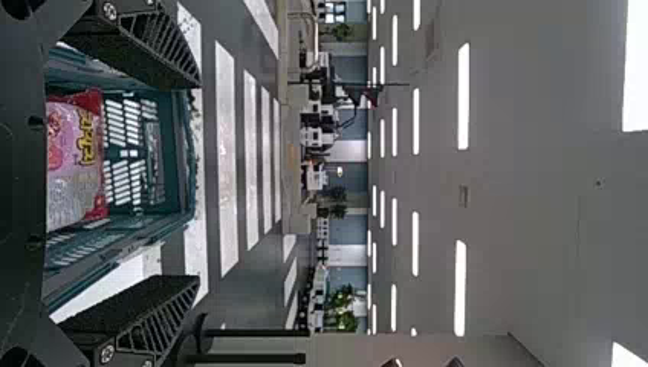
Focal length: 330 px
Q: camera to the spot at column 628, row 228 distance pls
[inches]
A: 69.8
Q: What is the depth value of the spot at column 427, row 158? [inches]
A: 225.6
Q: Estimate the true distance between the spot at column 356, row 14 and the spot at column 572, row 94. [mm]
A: 12346
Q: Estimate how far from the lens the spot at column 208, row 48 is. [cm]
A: 287.6
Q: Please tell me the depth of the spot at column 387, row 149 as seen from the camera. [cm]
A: 975.1
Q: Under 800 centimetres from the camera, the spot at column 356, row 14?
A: no
